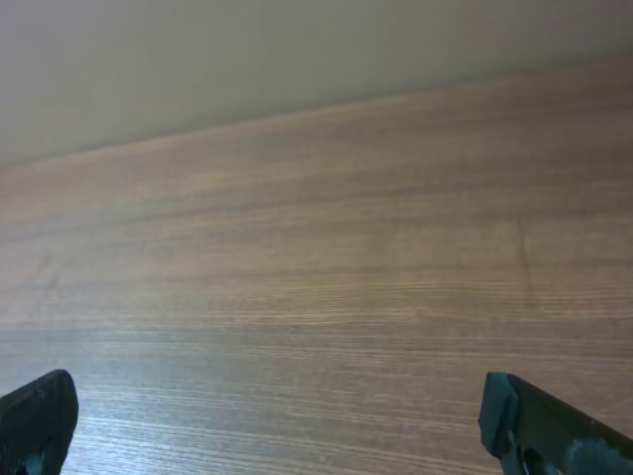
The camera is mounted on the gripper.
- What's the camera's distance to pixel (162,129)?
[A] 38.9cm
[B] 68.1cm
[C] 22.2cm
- B
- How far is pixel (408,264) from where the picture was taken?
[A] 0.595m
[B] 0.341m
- B
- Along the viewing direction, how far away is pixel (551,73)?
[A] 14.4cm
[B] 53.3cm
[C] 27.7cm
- B
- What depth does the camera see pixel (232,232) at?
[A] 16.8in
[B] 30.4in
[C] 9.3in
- A
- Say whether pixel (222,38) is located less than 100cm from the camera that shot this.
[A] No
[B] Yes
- B
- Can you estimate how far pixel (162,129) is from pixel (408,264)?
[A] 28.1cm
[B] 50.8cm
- B
